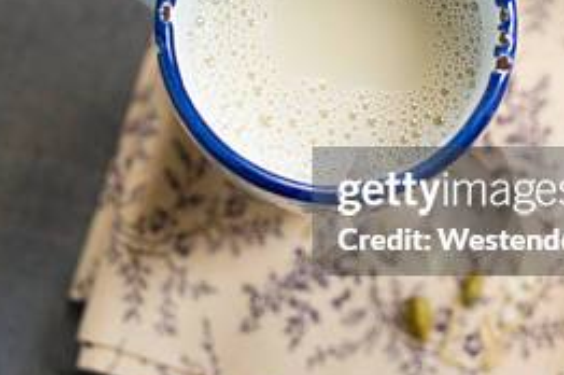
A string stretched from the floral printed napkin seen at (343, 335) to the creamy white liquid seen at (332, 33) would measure 99 mm.
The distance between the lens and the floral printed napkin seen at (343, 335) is 569 mm.
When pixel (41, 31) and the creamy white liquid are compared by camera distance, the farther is pixel (41, 31).
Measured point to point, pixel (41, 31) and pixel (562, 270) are 162 mm apart.
